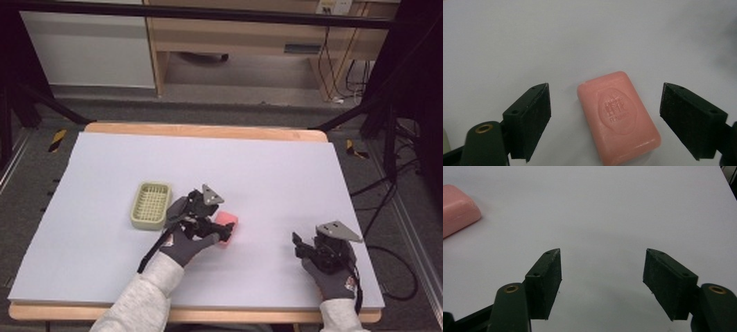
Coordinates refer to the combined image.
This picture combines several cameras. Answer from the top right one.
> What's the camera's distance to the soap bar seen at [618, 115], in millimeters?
129
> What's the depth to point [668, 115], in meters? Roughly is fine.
0.09
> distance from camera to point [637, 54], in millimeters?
192
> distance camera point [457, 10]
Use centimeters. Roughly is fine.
23
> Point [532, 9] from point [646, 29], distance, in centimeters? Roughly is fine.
17
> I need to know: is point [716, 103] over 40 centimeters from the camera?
No.
